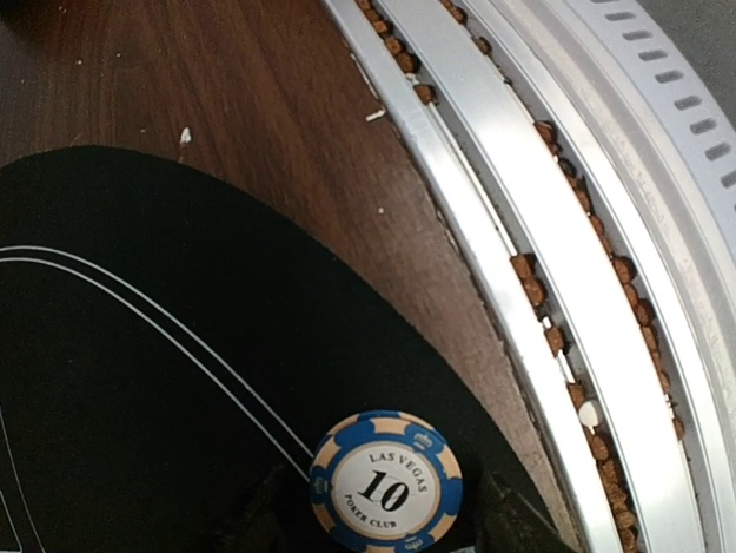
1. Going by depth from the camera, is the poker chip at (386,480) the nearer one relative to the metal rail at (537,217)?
Yes.
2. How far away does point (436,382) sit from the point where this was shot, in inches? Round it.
4 inches.
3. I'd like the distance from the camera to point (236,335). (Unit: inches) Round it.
4 inches.
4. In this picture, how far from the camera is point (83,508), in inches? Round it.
4 inches.
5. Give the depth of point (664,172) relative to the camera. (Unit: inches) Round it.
4 inches.
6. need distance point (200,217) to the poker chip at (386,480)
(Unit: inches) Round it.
4 inches.
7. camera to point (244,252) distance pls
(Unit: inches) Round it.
4 inches.
